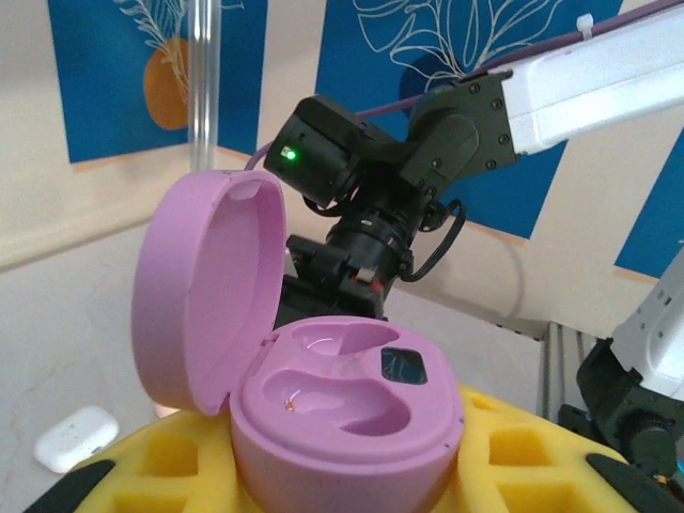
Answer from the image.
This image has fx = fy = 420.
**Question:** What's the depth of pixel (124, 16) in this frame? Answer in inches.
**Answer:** 25.3

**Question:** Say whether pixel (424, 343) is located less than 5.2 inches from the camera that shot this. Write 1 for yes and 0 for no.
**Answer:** 1

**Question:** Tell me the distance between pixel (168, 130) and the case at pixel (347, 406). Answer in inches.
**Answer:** 33.1

